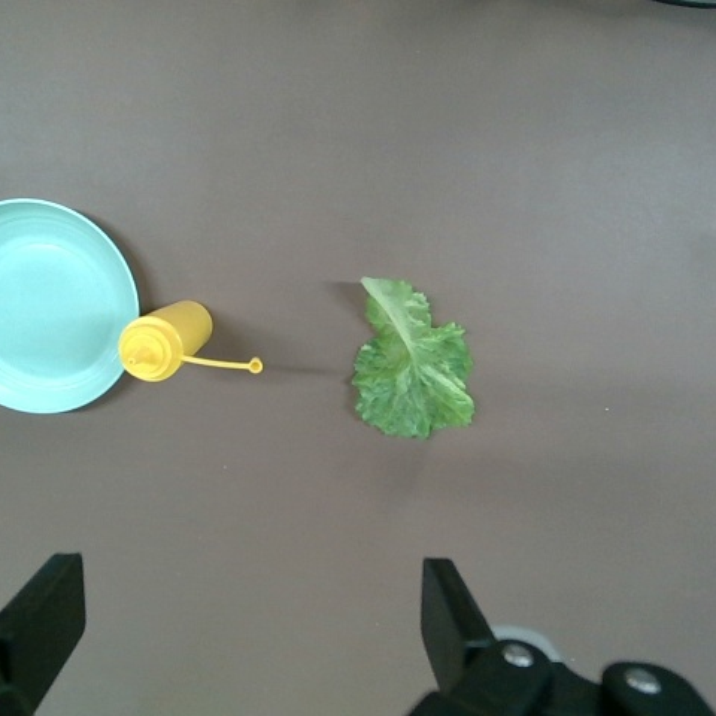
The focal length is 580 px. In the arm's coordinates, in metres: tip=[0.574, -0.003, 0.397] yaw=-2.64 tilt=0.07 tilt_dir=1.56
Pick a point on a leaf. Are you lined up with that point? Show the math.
Leaf: at (413, 369)
Going straight down, the gripper lands at: (293, 351)
Error right in the image ≈ 0.112 m
Error up in the image ≈ -0.015 m
Image right, in the arm's axes = (cos(yaw), sin(yaw)) = (cos(-2.64), sin(-2.64)) = (-0.877, -0.481)
Image up, in the arm's axes = (-sin(yaw), cos(yaw)) = (0.481, -0.877)
Move = error right × image right + error up × image up = 0.112 × (-0.877, -0.481) + (-0.015) × (0.481, -0.877) = (-0.105, -0.041) m
New position = tip + move = (0.574, -0.003) + (-0.105, -0.041) = (0.469, -0.044) m
Length of the move = √((-0.105)² + (-0.041)²) = 0.113 m
Lined up (within 0.02 m)? 0.113 ≥ 0.02, so no
